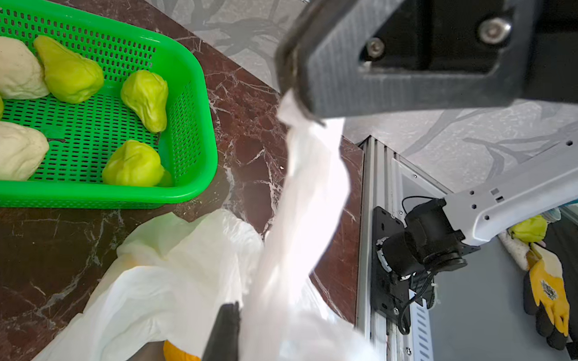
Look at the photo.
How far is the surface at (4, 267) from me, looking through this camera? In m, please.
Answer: 0.269 m.
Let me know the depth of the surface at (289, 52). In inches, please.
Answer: 2.5 in.
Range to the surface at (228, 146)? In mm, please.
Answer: 517 mm.
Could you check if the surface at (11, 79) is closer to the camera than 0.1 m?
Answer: No.
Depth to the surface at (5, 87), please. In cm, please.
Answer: 30.4 cm.
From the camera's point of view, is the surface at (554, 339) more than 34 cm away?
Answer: Yes.
